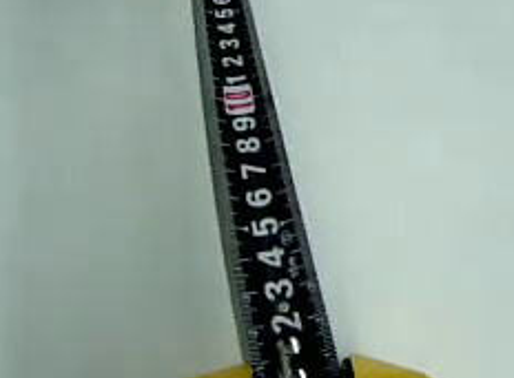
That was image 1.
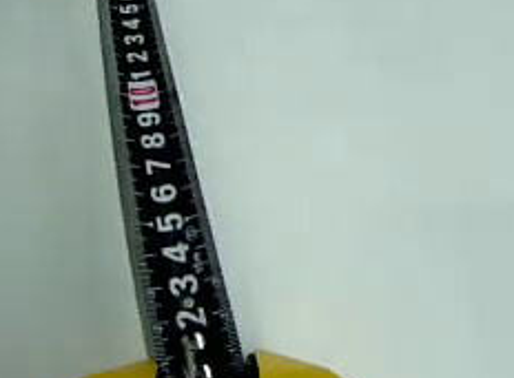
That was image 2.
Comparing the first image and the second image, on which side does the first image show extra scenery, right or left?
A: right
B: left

B

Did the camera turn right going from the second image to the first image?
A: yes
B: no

B

